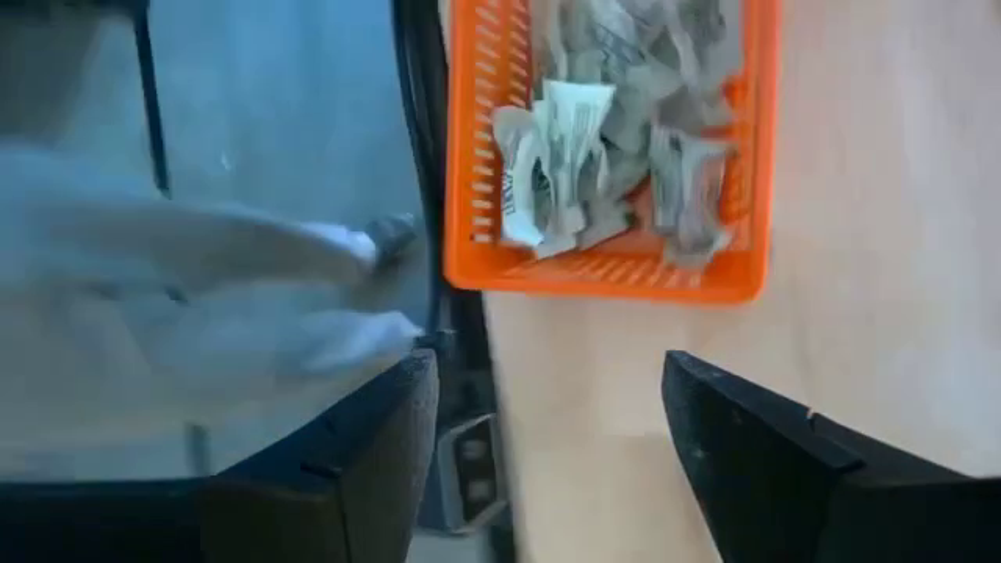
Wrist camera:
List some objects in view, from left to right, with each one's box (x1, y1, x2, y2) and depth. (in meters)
orange plastic basket: [444, 0, 780, 303]; 0.211 m
small clear plastic packet: [493, 106, 551, 247]; 0.210 m
small clear plastic packet: [532, 100, 577, 260]; 0.220 m
small clear plastic packet: [544, 81, 615, 235]; 0.200 m
small clear plastic packet: [583, 0, 643, 84]; 0.208 m
small clear plastic packet: [602, 59, 683, 155]; 0.197 m
small clear plastic packet: [651, 125, 734, 269]; 0.189 m

